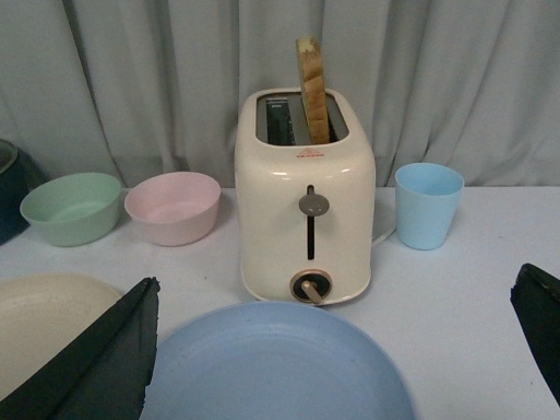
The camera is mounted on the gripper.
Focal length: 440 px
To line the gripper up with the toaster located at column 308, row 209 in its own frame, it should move 11mm right and 121mm down.
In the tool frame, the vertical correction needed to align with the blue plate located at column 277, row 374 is 251mm down.
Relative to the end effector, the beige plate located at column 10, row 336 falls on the left.
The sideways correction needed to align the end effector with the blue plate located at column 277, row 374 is 13mm left.
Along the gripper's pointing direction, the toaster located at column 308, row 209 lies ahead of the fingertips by 212mm.
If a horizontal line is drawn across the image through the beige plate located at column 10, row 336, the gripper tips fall above it.
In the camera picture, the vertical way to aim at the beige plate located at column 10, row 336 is down.
